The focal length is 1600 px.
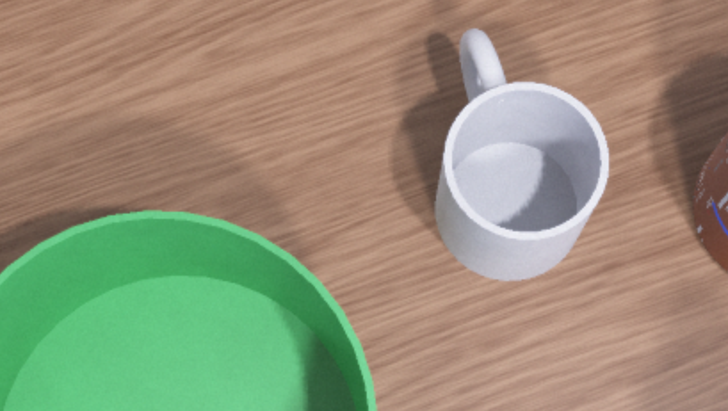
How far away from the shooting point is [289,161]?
0.72 metres

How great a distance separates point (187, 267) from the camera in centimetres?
68.7

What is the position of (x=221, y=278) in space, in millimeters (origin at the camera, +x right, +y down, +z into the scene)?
(-62, 32, 697)

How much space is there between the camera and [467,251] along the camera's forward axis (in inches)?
26.90

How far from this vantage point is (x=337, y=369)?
0.69 meters

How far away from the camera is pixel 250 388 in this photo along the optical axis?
688mm

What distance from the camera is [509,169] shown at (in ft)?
2.34

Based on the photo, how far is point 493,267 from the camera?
68.6cm

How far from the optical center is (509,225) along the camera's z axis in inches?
27.87
